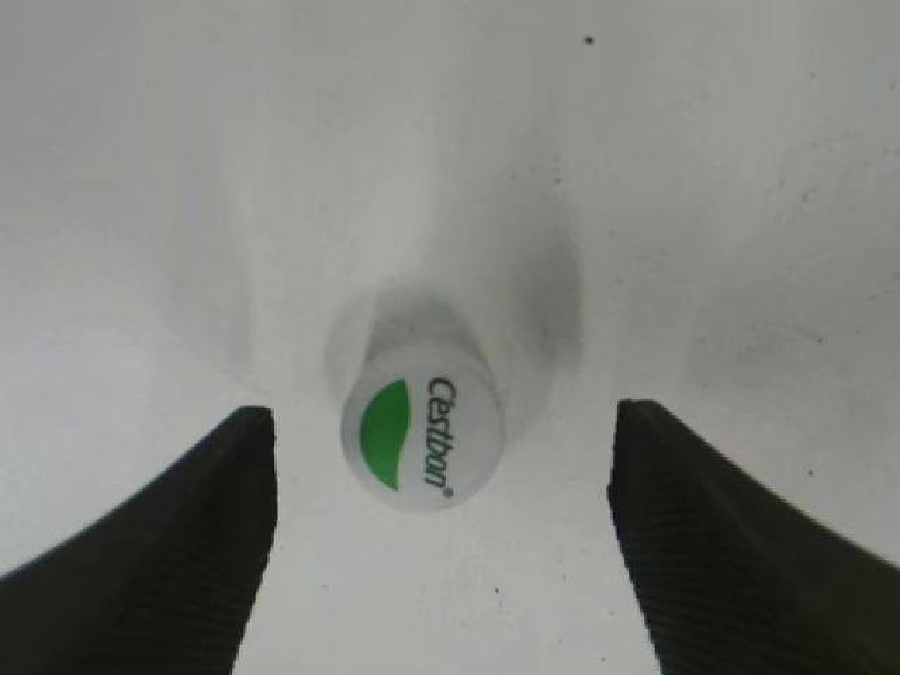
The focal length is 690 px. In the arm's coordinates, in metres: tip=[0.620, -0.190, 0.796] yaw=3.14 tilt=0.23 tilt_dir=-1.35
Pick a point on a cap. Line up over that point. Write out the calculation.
Cap: pixel (422, 429)
Spot straight below the gripper: (447, 445)
Offset right in the image: about -0.004 m
Offset up in the image: about 0.003 m
Image right, in the arm's axes = (cos(yaw), sin(yaw)) = (cos(3.14), sin(3.14)) = (-1.000, 0.002)
Image up, in the arm's axes = (-sin(yaw), cos(yaw)) = (-0.002, -1.000)
Move = offset right * image right + offset up * image up = -0.004 * (-1.000, 0.002) + 0.003 * (-0.002, -1.000) = (0.004, -0.003) m
Target = tip + move = (0.620, -0.190) + (0.004, -0.003) = (0.624, -0.193) m
Distance to move = sqrt(0.004^2 + (-0.003)^2) = 0.005 m
Already lined up (within 0.02 m)? 0.005 < 0.02, so yes
